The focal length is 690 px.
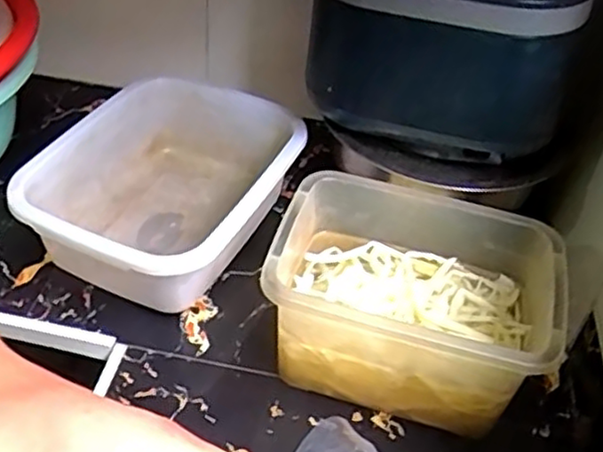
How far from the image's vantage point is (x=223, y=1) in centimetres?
102.5

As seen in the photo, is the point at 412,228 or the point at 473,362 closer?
the point at 473,362

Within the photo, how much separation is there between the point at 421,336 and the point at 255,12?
621mm

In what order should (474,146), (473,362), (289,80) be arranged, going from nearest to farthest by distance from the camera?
(473,362) < (474,146) < (289,80)

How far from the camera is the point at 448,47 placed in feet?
1.95

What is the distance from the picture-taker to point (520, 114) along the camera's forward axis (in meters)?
0.62

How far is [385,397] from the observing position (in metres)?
0.64

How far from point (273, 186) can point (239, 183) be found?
0.08 metres

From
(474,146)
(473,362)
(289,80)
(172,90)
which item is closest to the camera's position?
(473,362)

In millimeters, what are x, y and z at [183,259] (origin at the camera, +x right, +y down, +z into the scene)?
(-113, 32, 659)

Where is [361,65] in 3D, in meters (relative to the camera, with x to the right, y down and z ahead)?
(0.057, -0.152, 0.653)

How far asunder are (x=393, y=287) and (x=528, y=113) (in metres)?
0.20

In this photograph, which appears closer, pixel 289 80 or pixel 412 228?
pixel 412 228

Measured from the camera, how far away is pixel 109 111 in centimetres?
83.3

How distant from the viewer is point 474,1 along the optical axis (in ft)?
1.78

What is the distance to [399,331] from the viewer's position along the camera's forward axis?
22.01 inches

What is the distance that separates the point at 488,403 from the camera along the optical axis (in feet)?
1.98

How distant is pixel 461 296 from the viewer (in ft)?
2.17

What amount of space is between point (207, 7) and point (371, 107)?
0.47 m

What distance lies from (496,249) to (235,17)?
22.42 inches

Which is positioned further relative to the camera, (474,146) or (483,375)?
(474,146)

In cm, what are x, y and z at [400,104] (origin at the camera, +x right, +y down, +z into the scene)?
(9.5, -11.7, 66.2)

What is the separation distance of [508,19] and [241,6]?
556mm
